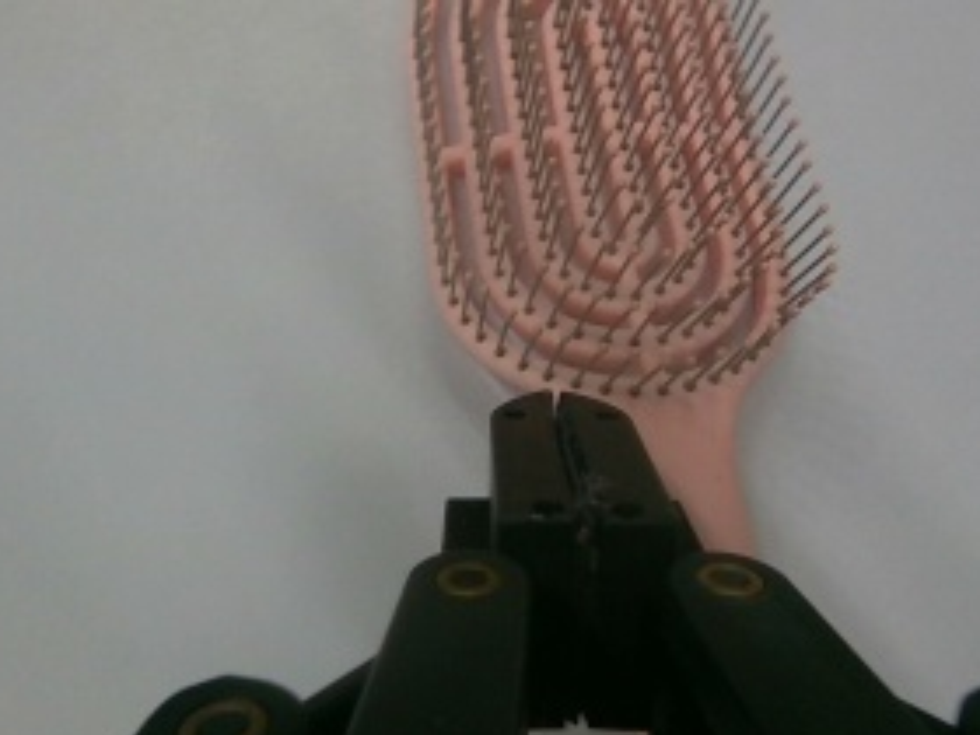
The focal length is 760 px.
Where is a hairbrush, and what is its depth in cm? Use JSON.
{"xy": [631, 236], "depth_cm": 12.9}
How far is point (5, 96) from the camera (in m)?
0.16
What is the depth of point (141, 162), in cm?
15.9
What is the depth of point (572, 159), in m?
0.15
